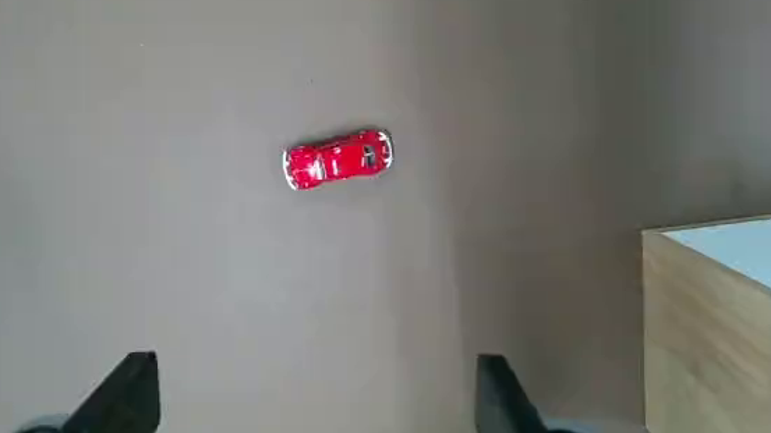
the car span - 122 mm
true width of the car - 43 mm
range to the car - 577 mm
